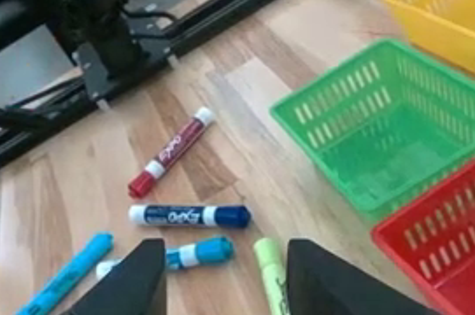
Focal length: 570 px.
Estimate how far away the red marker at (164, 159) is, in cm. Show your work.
Real size ≈ 12.2 cm
Opposite edges: (131, 195), (210, 111)
Apparent size = √((210 - 131)² + (195 - 111)²) = 115 px
Depth = focal length × real size / apparent size = 570 × 12.2 / 115 = 60.5 cm
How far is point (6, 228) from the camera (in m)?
0.641
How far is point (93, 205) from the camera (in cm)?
58.8
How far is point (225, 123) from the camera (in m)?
0.582
